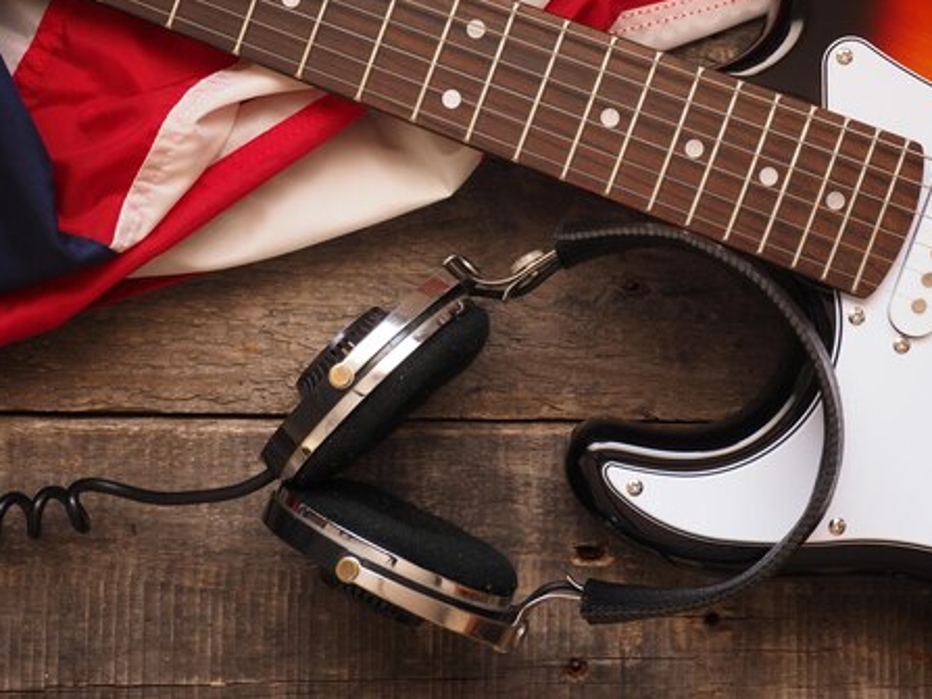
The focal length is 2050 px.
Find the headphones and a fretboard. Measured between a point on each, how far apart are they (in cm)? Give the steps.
Headphones: at (430, 543), depth: about 68.7 cm
Fretboard: at (445, 53), depth: about 70.3 cm
Offset in the image plane: about 16.5 cm
Depth offset = 70.3 - 68.7 = 1.6 cm
Total distance = sqrt(offset in the image plane^2 + depth offset^2) = sqrt(16.5^2 + 1.6^2) = 16.6 cm
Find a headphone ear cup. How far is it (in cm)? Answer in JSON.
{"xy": [413, 535], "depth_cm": 68.7}
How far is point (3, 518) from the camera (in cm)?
74.9
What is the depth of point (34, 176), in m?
0.708
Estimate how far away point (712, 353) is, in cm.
77.6
